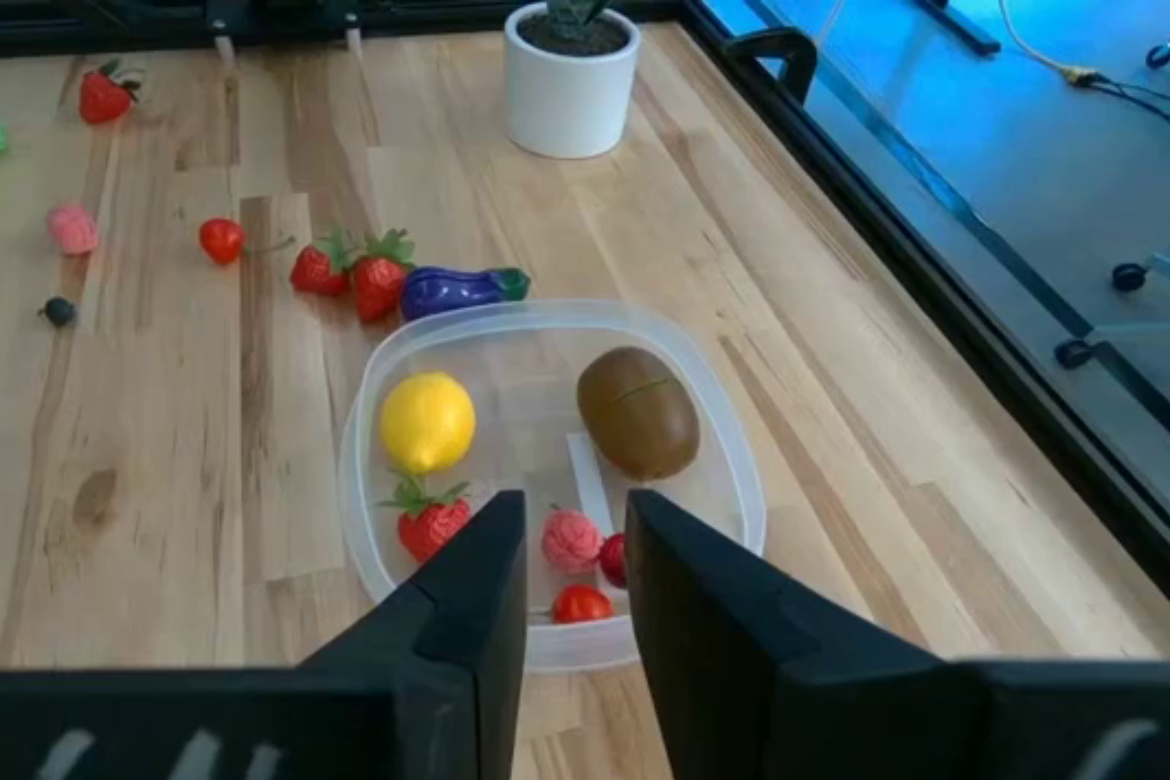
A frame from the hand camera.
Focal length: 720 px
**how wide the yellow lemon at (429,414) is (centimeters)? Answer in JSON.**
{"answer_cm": 4.4}

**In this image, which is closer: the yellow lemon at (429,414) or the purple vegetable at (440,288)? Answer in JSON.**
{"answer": "yellow lemon"}

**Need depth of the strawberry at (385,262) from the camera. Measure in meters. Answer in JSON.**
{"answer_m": 0.400}

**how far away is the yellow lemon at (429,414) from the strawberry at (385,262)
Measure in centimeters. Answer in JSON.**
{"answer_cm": 11.6}

